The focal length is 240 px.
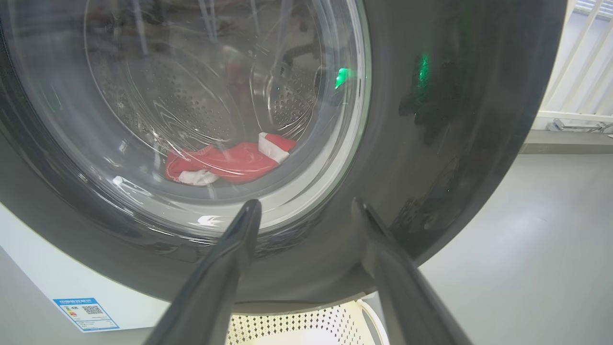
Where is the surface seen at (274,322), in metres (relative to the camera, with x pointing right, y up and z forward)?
(-0.059, -0.293, 0.434)

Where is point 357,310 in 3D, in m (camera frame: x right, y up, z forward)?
(0.084, -0.234, 0.375)

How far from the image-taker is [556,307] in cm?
50.9

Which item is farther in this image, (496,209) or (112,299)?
(496,209)

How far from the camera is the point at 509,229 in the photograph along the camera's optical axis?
29.02 inches

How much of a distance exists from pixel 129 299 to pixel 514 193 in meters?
1.257

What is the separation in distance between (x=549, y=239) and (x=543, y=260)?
0.408 ft

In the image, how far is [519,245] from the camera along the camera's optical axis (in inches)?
26.85

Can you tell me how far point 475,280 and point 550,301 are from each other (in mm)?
174

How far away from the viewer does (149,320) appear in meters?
0.408

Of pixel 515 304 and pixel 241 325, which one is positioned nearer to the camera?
pixel 241 325

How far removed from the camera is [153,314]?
0.398m

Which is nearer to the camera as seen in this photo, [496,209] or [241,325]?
[241,325]

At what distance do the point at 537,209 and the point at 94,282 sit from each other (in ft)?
4.185

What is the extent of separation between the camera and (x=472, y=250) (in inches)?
25.95

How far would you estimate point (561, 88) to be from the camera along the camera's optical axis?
1244 mm

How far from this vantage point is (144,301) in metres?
0.374
